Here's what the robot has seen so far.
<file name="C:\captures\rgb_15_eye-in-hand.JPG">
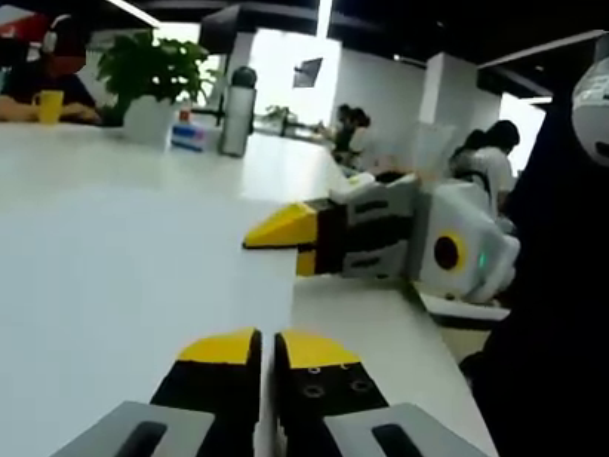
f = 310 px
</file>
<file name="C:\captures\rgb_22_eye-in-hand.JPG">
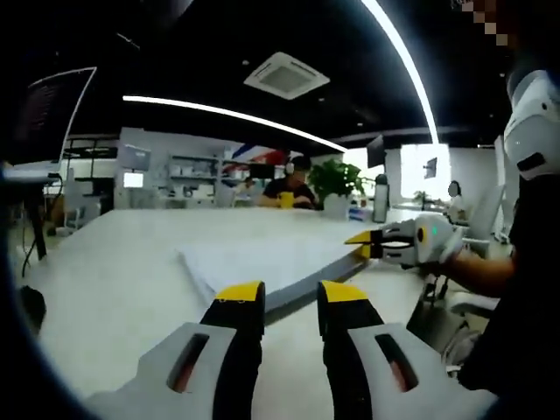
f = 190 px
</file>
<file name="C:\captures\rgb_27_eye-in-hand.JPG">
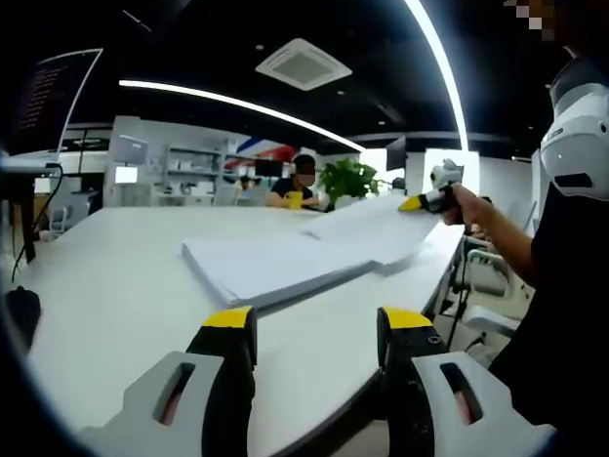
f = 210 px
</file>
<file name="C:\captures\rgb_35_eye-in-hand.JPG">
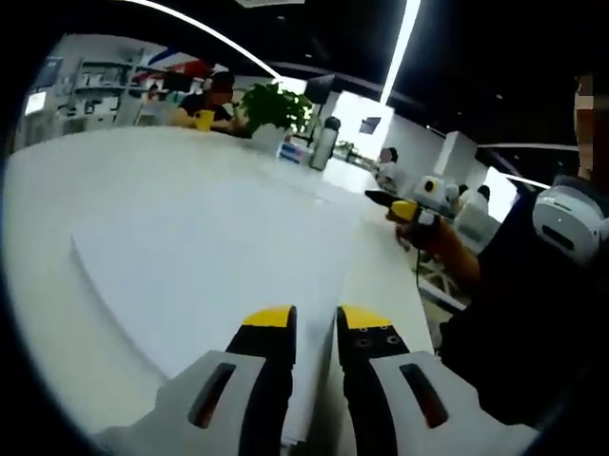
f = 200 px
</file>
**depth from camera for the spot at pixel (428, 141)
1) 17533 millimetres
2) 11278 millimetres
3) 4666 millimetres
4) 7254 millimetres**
3

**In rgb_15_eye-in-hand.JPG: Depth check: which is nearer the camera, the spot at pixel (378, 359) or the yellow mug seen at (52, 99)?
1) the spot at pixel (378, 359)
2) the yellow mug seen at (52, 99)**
1

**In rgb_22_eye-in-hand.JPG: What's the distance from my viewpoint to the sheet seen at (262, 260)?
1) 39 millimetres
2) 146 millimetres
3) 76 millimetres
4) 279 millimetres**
4

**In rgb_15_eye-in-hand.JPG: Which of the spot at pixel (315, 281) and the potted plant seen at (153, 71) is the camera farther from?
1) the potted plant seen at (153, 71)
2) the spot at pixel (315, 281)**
1

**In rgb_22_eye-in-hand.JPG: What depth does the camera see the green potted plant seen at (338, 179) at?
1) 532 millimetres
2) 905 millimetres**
2

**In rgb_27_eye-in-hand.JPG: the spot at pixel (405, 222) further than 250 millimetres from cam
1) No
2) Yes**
2

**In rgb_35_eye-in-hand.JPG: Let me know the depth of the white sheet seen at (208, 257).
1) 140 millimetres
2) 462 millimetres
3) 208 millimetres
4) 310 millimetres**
1

